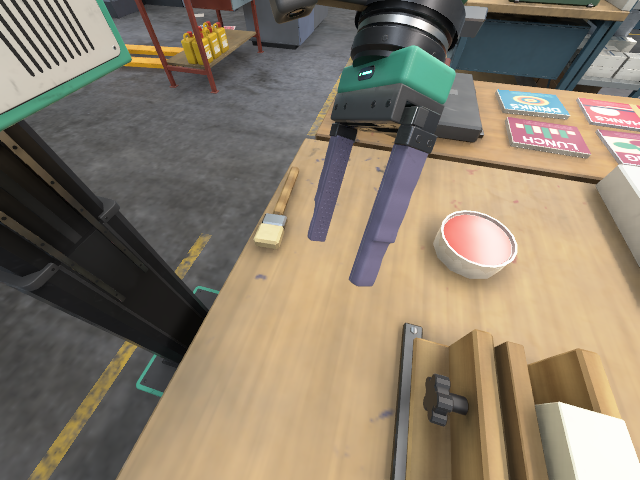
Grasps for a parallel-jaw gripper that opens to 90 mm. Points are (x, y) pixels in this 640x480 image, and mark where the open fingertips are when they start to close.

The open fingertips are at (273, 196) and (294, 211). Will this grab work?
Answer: Yes

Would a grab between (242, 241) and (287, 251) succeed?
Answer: No

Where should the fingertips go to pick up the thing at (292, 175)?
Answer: [[273, 203], [293, 206]]

